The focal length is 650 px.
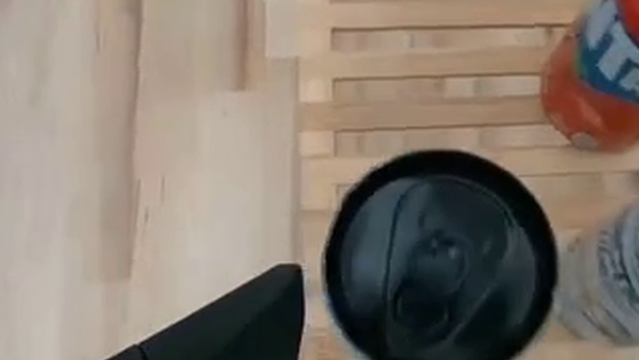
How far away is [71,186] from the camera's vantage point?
0.499m

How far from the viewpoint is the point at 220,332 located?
8.2cm

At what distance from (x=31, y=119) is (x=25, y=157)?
0.029 meters

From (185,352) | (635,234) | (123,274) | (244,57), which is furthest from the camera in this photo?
(244,57)

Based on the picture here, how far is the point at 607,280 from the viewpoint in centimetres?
23.0

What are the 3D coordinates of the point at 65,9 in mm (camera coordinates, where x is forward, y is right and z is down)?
(536, -189, -130)

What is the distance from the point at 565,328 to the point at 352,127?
5.51 inches

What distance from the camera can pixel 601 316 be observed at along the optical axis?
24.7cm

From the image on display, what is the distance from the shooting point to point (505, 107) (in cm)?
32.1

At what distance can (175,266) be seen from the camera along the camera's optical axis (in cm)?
48.0

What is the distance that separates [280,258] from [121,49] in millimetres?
201

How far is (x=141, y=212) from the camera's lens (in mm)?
492

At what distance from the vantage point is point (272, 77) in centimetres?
51.3

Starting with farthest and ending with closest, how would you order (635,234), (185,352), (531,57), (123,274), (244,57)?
(244,57)
(123,274)
(531,57)
(635,234)
(185,352)

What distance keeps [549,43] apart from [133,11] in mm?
334

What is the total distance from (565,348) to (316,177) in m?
0.142

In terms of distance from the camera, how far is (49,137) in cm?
51.0

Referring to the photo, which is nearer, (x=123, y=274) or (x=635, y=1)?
(x=635, y=1)

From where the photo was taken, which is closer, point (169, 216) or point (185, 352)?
point (185, 352)

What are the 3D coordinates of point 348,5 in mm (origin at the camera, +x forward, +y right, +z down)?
(339, 16, -90)

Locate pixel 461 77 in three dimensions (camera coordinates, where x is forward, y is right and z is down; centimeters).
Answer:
(32.8, 7.3, -5.2)

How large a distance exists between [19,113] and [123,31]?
0.095m

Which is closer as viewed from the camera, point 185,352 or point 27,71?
point 185,352
